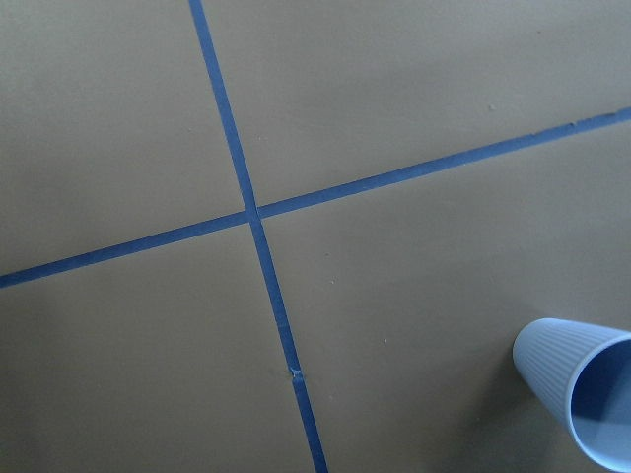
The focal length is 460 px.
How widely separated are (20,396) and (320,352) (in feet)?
0.82

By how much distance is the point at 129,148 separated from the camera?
0.37 metres

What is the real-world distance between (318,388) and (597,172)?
11.26 inches

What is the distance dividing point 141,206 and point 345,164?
0.17m

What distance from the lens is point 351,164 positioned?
1.218 ft

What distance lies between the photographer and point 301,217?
372mm

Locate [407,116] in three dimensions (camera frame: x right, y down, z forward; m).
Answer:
(0.074, -0.099, 0.370)

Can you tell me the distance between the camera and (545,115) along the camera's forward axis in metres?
0.37

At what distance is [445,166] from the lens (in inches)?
14.58

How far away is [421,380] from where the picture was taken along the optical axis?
37.4cm

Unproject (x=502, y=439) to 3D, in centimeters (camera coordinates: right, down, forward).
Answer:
(15.2, 16.4, 37.4)

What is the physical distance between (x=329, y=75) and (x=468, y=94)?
11.3cm

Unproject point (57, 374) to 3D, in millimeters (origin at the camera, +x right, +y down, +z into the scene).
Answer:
(-212, 112, 376)

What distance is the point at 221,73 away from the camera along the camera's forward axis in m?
0.37

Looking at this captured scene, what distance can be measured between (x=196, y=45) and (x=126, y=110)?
0.08 m

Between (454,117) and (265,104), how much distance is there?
0.500ft

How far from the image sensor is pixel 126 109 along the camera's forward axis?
0.37m

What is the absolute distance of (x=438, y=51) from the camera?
0.37 m
